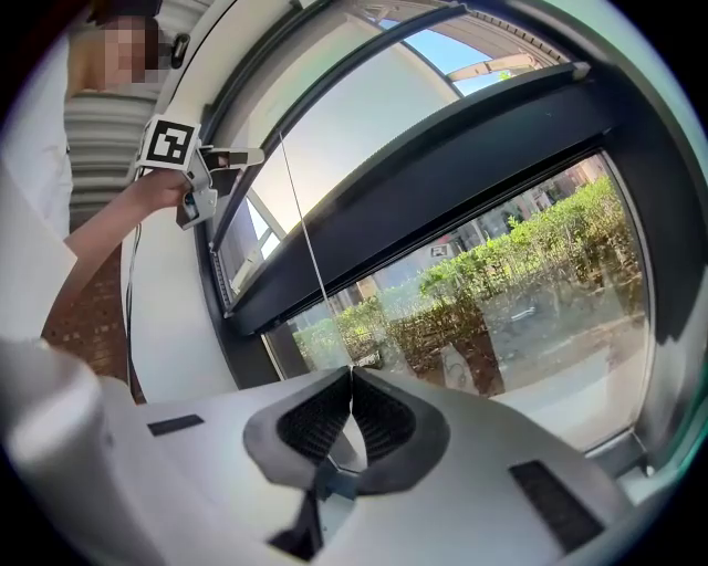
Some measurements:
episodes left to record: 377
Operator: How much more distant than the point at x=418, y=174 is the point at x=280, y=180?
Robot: 43.1 centimetres
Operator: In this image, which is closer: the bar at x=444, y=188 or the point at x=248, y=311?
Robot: the bar at x=444, y=188
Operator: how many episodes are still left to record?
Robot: 377 episodes
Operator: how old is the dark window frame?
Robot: Can't tell from a photo.
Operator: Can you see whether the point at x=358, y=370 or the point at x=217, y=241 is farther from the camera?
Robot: the point at x=217, y=241
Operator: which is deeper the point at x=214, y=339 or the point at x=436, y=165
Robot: the point at x=214, y=339
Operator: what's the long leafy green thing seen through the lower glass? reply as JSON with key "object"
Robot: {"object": "hedge"}
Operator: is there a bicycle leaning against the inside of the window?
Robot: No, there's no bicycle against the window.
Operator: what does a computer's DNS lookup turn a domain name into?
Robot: An IP address
